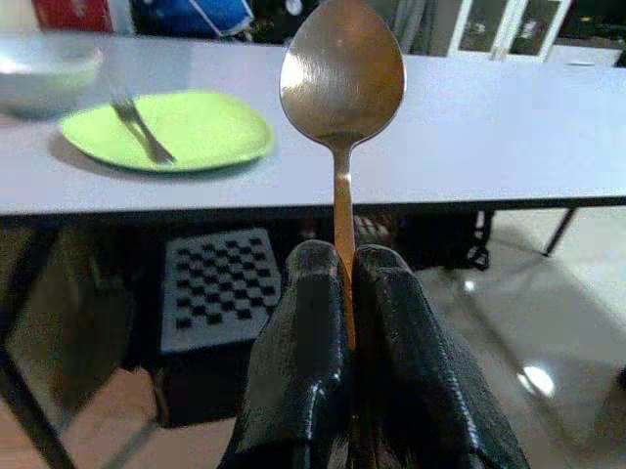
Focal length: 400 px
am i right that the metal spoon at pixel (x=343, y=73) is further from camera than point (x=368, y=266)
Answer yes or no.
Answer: yes
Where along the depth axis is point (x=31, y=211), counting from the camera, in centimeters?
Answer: 29.0 cm or so.
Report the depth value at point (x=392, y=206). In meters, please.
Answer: Looks like 0.364 m.
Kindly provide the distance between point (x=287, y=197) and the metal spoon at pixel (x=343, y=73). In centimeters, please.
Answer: I get 21.2 cm.
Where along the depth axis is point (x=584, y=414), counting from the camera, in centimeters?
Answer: It's 89.5 cm away.
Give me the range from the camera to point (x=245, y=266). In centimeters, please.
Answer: 91.1 cm from the camera.
